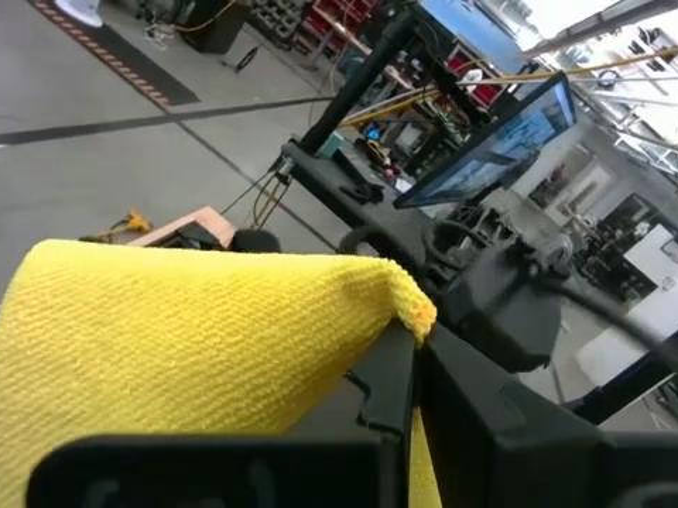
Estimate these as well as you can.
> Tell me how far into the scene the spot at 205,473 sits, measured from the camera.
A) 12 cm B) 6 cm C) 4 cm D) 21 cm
C
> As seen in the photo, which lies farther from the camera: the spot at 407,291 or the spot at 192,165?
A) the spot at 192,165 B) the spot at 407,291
A
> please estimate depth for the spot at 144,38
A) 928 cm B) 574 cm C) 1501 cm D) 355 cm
D
